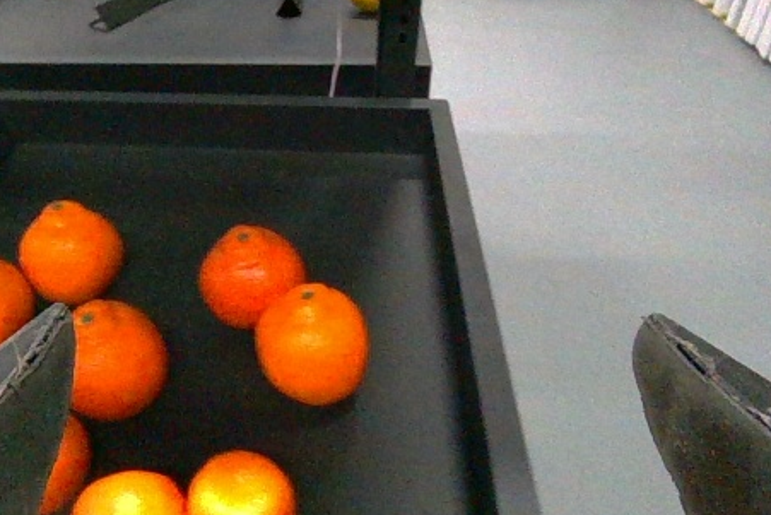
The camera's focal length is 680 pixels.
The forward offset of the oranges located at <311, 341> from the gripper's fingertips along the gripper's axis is 12.7in.
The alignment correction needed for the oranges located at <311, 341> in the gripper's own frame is 0.1in to the right and 12.0in down.
